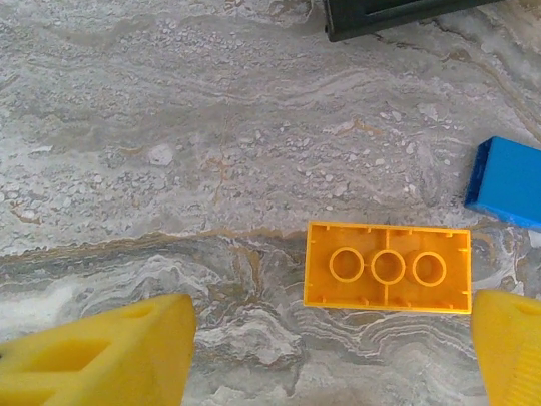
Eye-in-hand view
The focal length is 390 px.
Prompt: Suppose the yellow lego @ 362,266 gets nudged to the left in the picture; would it end up more centred? Format: JSON
Response: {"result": "yes"}

Prompt: If the two objects switched spots, which would shift left in the camera's view, the blue lego @ 522,184 or the yellow lego @ 362,266? Format: JSON
Response: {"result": "the blue lego"}

Prompt: If you stood beside the camera facing the same way as the lens, which side is the blue lego @ 522,184 on, right or left? Format: JSON
Response: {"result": "right"}

